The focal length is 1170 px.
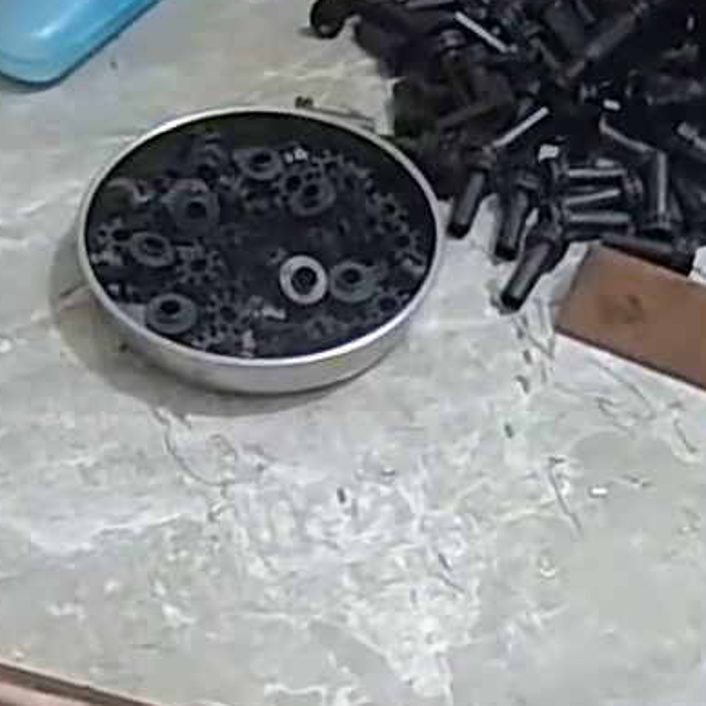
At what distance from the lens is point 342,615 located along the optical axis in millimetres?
383

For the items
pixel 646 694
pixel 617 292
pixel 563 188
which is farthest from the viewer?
pixel 563 188

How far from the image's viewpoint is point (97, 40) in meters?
0.567

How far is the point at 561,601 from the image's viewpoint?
0.391 meters

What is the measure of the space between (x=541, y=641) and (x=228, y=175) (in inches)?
8.77

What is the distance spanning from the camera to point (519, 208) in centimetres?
49.9

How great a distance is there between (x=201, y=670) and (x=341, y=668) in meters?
0.044

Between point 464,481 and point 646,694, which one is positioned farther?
point 464,481

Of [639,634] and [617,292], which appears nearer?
[639,634]

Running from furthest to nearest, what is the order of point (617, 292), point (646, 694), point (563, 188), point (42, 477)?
1. point (563, 188)
2. point (617, 292)
3. point (42, 477)
4. point (646, 694)

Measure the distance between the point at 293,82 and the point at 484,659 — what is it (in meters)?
0.311

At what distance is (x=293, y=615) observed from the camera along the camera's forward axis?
382 millimetres

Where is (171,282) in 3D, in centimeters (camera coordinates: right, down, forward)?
(-7.0, -2.7, 44.7)

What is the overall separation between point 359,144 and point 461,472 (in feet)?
0.536

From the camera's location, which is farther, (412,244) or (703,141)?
(703,141)

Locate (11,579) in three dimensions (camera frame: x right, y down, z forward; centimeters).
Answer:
(-11.3, 7.5, 38.3)

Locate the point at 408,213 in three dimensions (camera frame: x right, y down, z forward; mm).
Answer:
(23, -58, 486)

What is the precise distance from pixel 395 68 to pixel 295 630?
0.965ft

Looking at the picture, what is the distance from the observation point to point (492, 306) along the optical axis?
1.554 ft

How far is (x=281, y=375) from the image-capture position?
443mm

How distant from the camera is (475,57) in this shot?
0.544 metres

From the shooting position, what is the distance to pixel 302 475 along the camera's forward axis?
416 millimetres

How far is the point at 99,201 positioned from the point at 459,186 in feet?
0.506
